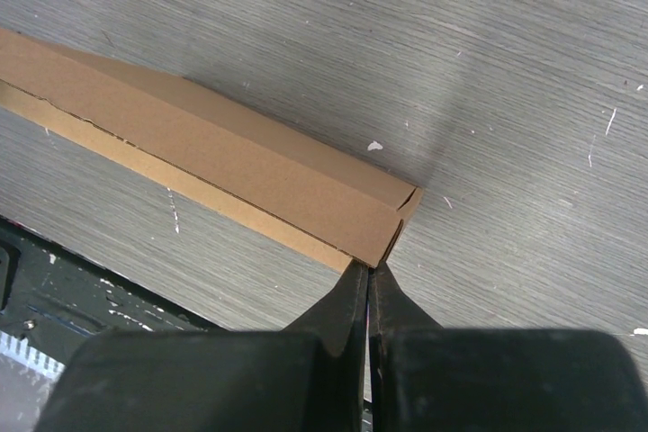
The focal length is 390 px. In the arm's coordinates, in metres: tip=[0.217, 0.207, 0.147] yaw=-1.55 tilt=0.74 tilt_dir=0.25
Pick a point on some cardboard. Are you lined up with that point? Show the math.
Cardboard: pixel (308, 195)
Going straight down, the gripper lands at: (408, 217)
Offset right in the image ≈ -0.020 m
Offset up in the image ≈ 0.027 m
Image right, in the arm's axes = (cos(yaw), sin(yaw)) = (cos(-1.55), sin(-1.55)) = (0.021, -1.000)
Image up, in the arm's axes = (-sin(yaw), cos(yaw)) = (1.000, 0.021)
Move = offset right * image right + offset up * image up = -0.020 * (0.021, -1.000) + 0.027 * (1.000, 0.021) = (0.027, 0.021) m
New position = tip + move = (0.217, 0.207) + (0.027, 0.021) = (0.244, 0.228) m
Distance to move = sqrt(0.027^2 + 0.021^2) = 0.034 m
Lined up (within 0.02 m)? 0.034 >= 0.02, so no
